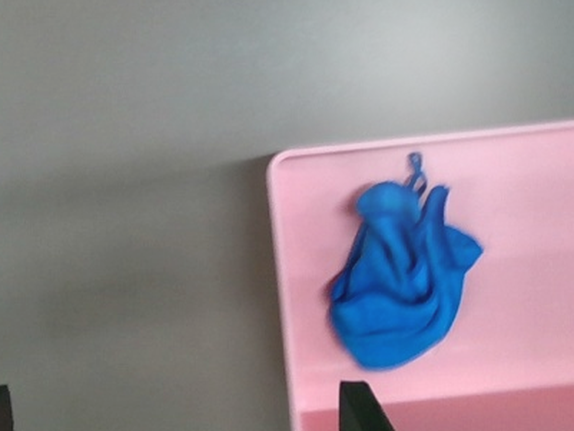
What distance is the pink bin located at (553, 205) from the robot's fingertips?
39.0 cm
